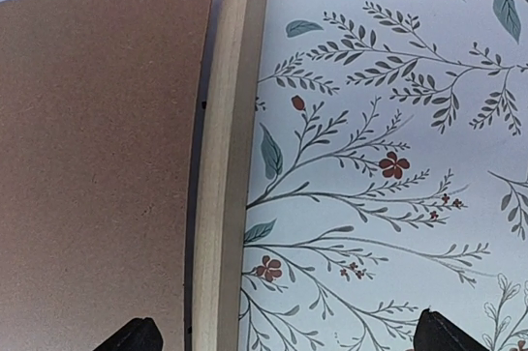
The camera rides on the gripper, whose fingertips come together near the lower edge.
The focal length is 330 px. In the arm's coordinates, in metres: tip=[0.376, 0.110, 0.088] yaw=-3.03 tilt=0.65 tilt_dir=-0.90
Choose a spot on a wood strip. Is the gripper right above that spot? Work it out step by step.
Wood strip: at (228, 125)
Where the gripper would land: (341, 280)
Error right in the image ≈ -0.053 m
Error up in the image ≈ 0.084 m
Image right, in the arm's axes = (cos(yaw), sin(yaw)) = (cos(-3.03), sin(-3.03)) = (-0.994, -0.111)
Image up, in the arm's axes = (-sin(yaw), cos(yaw)) = (0.111, -0.994)
Move = error right × image right + error up × image up = -0.053 × (-0.994, -0.111) + 0.084 × (0.111, -0.994) = (0.062, -0.078) m
Goal = tip + move = (0.376, 0.110) + (0.062, -0.078) = (0.438, 0.032) m
Length of the move = √(0.062² + (-0.078)²) = 0.100 m
Lined up (within 0.02 m)? 0.100 ≥ 0.02, so no
